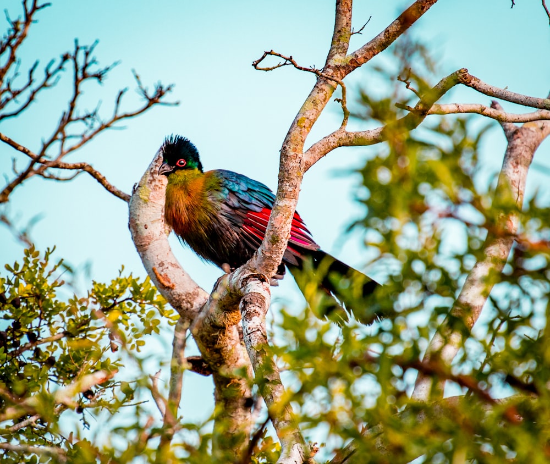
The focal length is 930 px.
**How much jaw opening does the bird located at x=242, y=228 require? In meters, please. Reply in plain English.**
The real width of the bird located at x=242, y=228 is roughly 0.12 m.

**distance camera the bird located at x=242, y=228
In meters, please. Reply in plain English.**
The bird located at x=242, y=228 lies at roughly 1.28 m from the camera.

